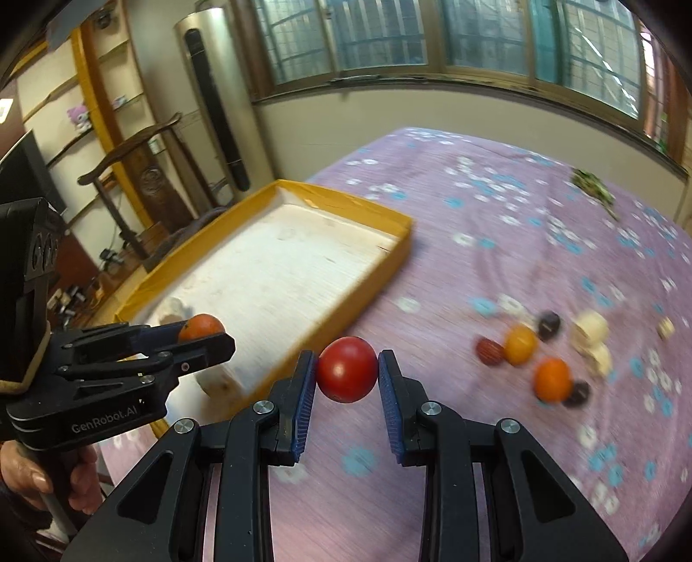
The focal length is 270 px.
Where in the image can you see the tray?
(381, 215)

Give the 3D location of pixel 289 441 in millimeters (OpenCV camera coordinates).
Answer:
(-15, 43, 65)

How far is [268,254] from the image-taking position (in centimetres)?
32.2

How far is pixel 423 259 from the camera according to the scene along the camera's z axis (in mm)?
281

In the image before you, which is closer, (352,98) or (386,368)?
(386,368)

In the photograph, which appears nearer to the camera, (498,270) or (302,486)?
(302,486)

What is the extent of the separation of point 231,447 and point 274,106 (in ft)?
6.692

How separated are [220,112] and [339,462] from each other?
1.896m

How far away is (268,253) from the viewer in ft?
1.057

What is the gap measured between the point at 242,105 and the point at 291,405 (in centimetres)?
199.3

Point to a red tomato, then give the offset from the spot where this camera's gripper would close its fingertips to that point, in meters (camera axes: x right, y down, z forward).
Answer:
[347, 369], offset (0.000, -0.003, -0.021)

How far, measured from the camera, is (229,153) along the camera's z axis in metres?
1.542

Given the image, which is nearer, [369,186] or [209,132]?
[369,186]

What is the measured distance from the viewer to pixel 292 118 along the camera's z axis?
1531 mm

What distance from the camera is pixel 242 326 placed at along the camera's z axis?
0.254 meters

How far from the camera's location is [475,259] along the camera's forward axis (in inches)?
10.43

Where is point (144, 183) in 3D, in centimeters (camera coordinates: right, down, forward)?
(-69.3, -36.4, 68.1)

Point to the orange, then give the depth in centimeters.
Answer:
(200, 326), 14.9 centimeters

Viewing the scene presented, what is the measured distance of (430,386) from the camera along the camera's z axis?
0.187 metres

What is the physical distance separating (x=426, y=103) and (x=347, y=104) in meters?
0.470
